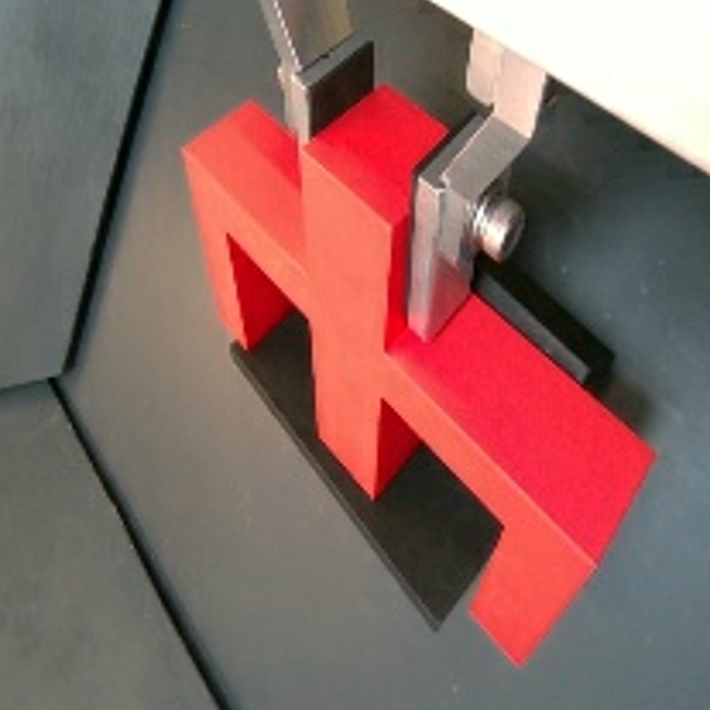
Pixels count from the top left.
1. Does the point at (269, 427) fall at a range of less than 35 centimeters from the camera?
Yes.
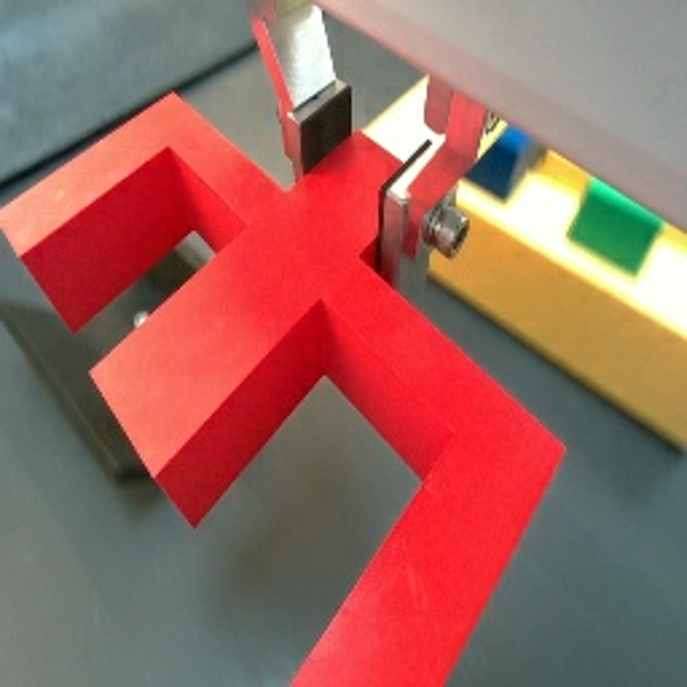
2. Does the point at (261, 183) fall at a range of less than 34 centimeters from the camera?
Yes.
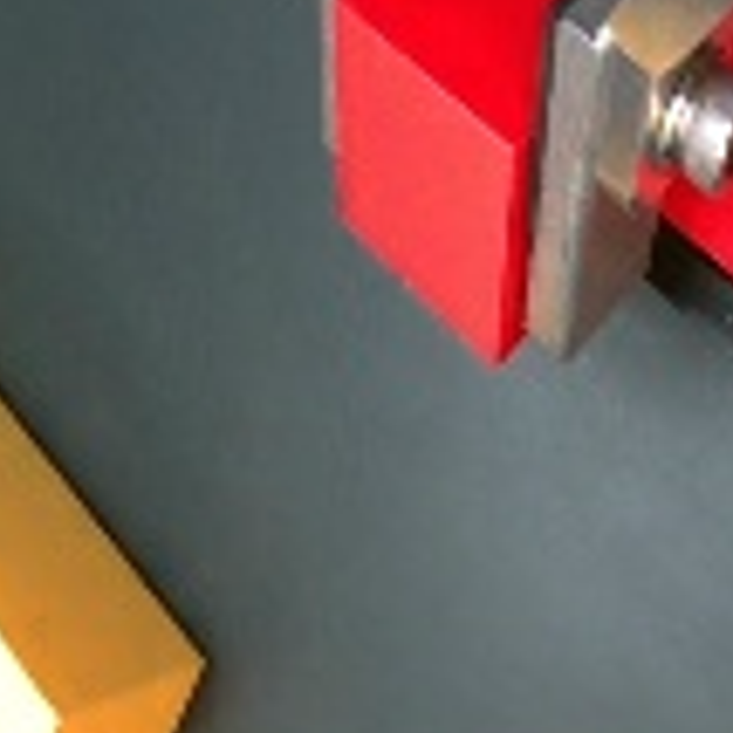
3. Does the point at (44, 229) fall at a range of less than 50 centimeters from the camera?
Yes.
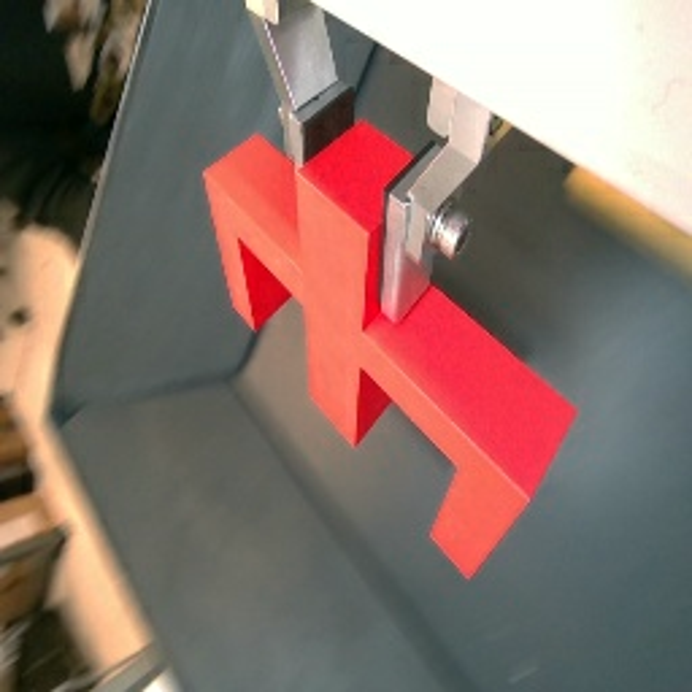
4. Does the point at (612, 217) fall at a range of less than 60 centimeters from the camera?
Yes.
